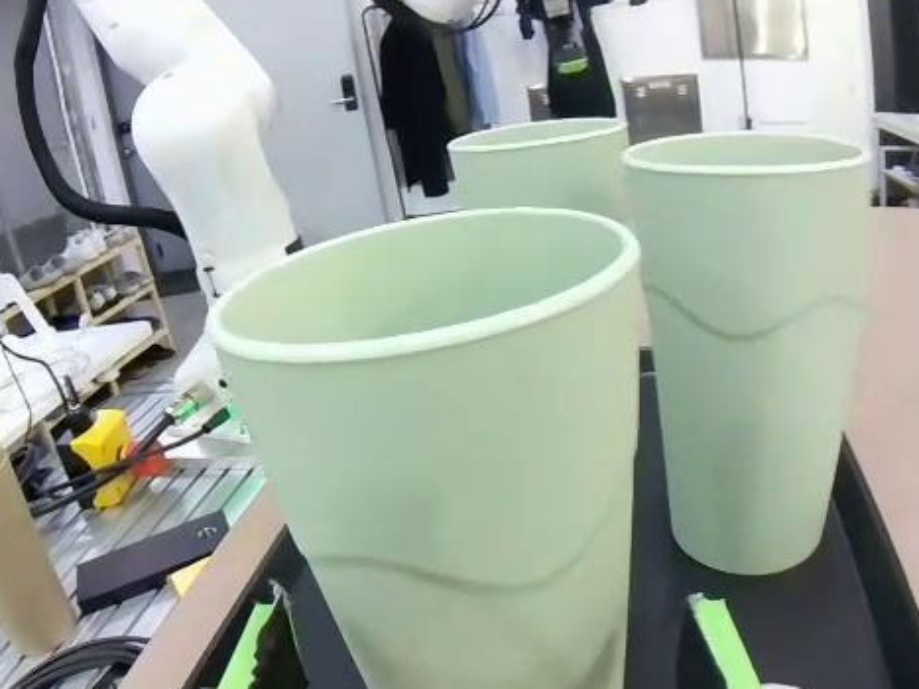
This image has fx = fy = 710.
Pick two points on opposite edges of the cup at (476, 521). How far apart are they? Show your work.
Real span ≈ 7.0 cm
Edge pixels: (288, 521), (630, 521)
Span in pixels = 630 - 288 = 342 px
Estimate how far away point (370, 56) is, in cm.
363.7
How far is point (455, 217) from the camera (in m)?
0.170
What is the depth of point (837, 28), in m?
3.112
